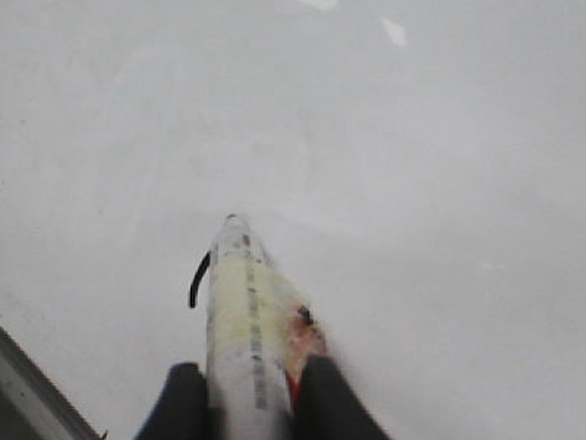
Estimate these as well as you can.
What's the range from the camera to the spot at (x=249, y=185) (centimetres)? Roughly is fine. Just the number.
22
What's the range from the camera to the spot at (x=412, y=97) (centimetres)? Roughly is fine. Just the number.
18
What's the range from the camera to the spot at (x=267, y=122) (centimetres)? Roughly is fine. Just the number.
21
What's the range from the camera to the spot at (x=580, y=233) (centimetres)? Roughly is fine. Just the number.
16
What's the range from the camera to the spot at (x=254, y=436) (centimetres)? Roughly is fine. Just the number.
10
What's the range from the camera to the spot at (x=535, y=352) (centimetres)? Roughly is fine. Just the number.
17
